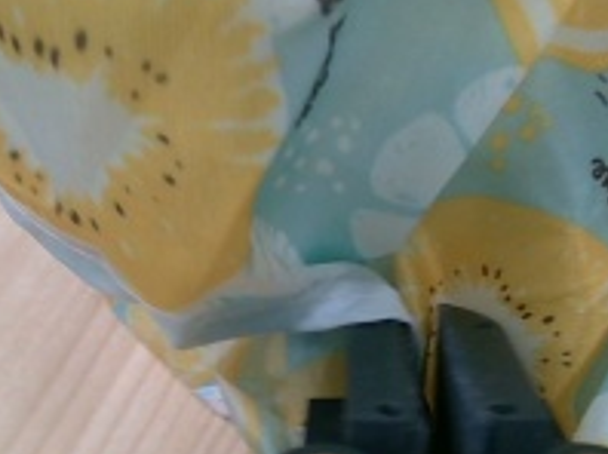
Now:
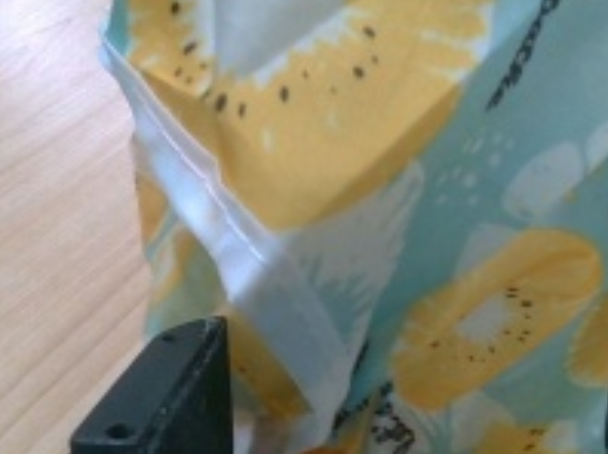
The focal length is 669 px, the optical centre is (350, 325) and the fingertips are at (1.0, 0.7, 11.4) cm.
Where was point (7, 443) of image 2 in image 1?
out of view
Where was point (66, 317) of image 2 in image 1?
[34, 381]
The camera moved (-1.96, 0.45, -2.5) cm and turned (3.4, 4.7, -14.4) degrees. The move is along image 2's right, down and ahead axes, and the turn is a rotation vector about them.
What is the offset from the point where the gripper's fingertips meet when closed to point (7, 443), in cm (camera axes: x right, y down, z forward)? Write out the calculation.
Same point in image 1: out of view, so can't triangulate
Estimated depth ≈ 18.5 cm
Right of the camera = (x - centre x) × depth / focal length = (7 - 350) × 18.5 / 669 = -9.5 cm
Down from the camera = (y - centre y) × depth / focal length = (443 - 325) × 18.5 / 669 = 3.3 cm
From the fingertips = (right, down, depth) - fingertips = (-9.5, 3.3, 18.5) - (1.0, 0.7, 11.4) = (-10.5, 2.6, 7.1) cm
Between the fingers? no
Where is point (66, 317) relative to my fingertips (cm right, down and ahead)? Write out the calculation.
Same point in image 1: (34, 381)
Lens distortion: small
Without the rotation = (34, 381) rotated by (-3.4, -4.7, 14.4) degrees = (-46, 333)
Disparity in x = -46 - 66 = -112 px
Pixels from centre = -46 - 350 = -396 px
Depth = (focal length × move right - pixels from centre × move ahead) / disparity = (669 × (-1.96) - (-396) × (-2.5)) / (-112) = (-1311.24 - 990) / (-112) = -2301.24 / (-112) = 20.5 cm
Right of the camera = (x - centre x) × depth / focal length = (66 - 350) × 20.5 / 669 = -8.7 cm
Down from the camera = (y - centre y) × depth / focal length = (317 - 325) × 20.5 / 669 = -0.2 cm
From the fingertips = (right, down, depth) - fingertips = (-8.7, -0.2, 20.5) - (1.0, 0.7, 11.4) = (-9.7, -0.9, 9.1) cm
Between the fingers? no
